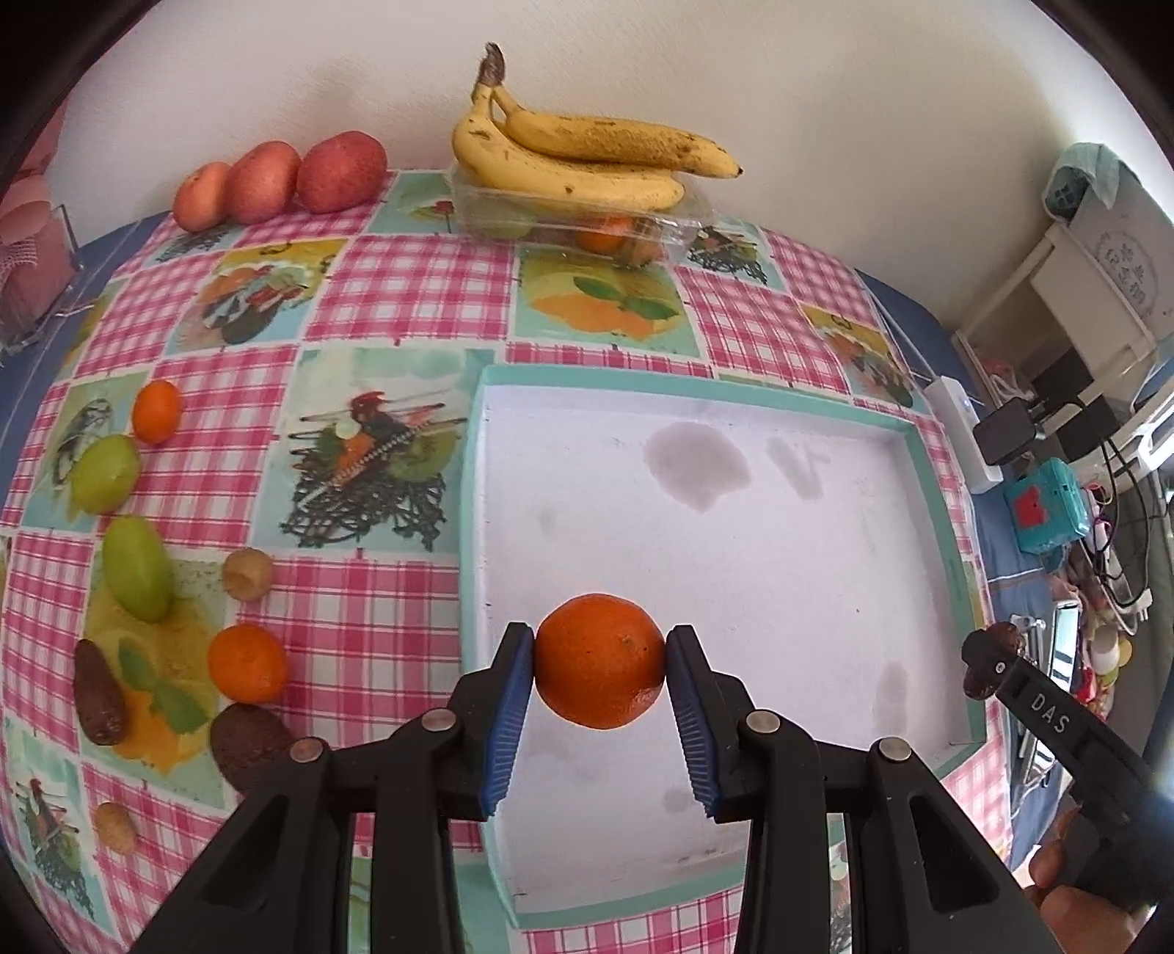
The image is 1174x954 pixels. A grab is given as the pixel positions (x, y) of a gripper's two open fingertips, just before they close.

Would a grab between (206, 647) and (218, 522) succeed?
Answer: No

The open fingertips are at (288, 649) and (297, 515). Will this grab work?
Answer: No

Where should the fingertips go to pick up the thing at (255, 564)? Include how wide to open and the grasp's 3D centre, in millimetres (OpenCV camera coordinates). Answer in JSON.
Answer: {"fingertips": [[237, 628], [278, 535]], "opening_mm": 46, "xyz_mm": [-145, 28, 152]}

